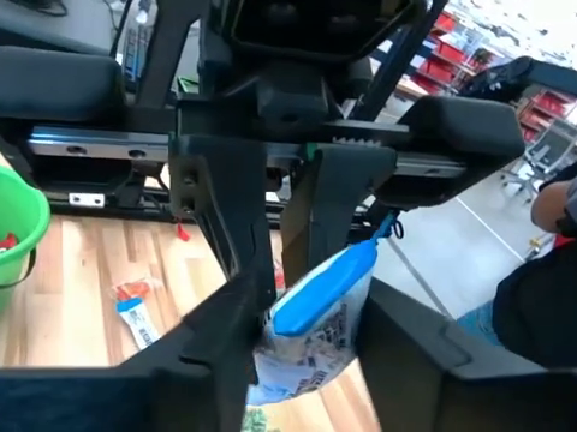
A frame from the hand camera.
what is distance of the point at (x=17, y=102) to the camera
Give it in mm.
roughly 105 millimetres
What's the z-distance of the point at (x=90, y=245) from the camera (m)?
roughly 0.550 metres
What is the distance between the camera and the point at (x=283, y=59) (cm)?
roughly 13.5 centimetres
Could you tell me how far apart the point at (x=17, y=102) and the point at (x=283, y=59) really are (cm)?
roughly 8.3 centimetres
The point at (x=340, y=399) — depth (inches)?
roughly 21.3 inches
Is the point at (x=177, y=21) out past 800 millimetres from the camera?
no
